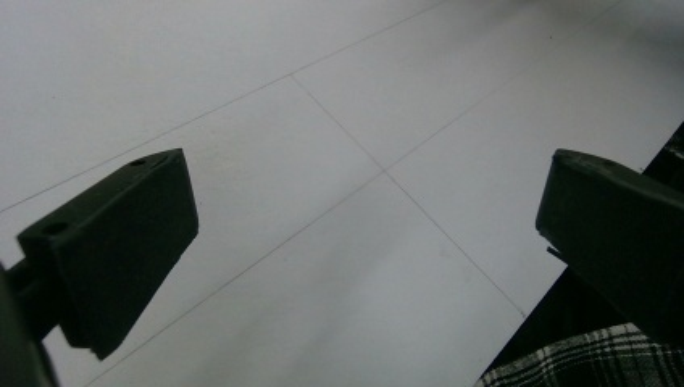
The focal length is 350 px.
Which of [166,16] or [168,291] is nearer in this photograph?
[168,291]

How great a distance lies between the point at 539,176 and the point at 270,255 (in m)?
0.176

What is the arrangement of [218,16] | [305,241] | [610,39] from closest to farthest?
[305,241], [218,16], [610,39]

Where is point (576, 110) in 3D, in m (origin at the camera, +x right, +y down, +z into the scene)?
(0.175, -0.062, 0.260)

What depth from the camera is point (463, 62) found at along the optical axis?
0.873 feet

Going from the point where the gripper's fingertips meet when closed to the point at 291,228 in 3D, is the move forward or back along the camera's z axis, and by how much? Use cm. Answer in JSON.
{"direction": "forward", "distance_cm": 7.5}

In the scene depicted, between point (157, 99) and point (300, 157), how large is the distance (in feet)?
0.307

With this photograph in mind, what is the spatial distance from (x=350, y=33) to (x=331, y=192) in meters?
0.138

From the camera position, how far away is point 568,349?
17.4 cm

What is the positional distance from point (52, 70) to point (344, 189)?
187 millimetres

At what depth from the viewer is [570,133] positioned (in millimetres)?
247

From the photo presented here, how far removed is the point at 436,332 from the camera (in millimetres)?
169

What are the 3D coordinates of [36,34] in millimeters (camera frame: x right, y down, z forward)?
(-190, -99, 217)

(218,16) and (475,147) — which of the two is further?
(218,16)

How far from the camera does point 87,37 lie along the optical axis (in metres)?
0.222

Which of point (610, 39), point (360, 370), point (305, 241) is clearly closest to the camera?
point (360, 370)

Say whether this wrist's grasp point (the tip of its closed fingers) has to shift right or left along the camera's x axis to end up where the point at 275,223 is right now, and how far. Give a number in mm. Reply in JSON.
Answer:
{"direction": "left", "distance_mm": 40}

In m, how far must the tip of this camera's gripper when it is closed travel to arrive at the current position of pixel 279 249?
0.084

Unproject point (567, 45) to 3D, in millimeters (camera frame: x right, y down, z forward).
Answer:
(191, -126, 295)

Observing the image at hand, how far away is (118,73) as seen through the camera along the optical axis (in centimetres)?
21.3

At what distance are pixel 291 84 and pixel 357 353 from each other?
0.166m

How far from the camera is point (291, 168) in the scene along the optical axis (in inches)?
7.87

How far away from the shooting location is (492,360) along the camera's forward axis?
167mm

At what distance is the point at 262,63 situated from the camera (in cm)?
23.5

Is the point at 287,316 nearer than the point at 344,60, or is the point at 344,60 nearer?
the point at 287,316

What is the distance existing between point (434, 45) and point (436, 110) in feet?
0.217

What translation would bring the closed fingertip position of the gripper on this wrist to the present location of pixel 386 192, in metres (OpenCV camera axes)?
(0.021, 0.004, 0.094)
